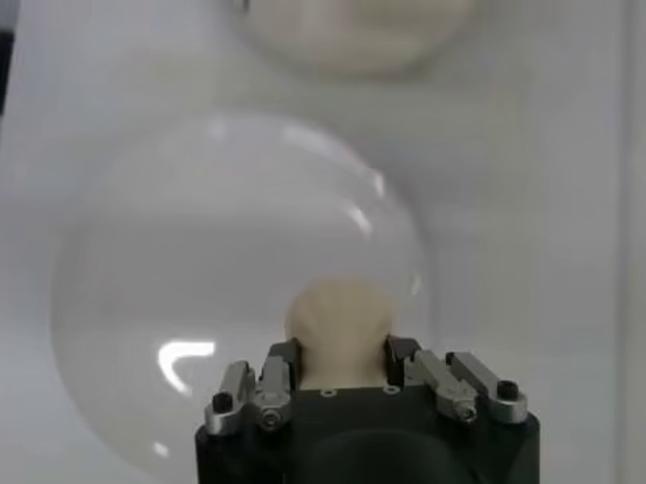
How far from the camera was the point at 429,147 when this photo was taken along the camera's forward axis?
427mm

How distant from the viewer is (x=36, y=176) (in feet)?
1.226

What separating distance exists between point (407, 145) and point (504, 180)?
104 millimetres

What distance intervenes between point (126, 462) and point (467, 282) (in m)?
0.341

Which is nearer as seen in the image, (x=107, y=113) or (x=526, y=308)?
(x=107, y=113)

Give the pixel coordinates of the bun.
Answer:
(342, 322)

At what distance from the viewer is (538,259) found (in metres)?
0.429

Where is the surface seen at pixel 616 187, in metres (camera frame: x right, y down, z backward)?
(0.300, -0.056, -0.443)

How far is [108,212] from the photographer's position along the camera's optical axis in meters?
0.365

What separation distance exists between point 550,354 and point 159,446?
37.0 cm

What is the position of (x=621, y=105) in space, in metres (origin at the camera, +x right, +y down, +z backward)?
(0.310, -0.141, -0.451)

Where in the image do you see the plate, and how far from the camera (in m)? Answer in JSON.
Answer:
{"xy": [134, 342], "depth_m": 0.370}

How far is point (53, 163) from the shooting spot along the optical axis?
377 millimetres

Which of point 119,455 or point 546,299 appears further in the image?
point 546,299

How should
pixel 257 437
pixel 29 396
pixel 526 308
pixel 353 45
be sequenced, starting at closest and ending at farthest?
pixel 257 437 → pixel 353 45 → pixel 29 396 → pixel 526 308

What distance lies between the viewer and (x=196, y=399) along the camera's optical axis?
37.3 centimetres

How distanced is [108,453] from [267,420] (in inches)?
11.66

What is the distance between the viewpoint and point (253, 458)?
130mm

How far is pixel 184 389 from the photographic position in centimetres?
37.2
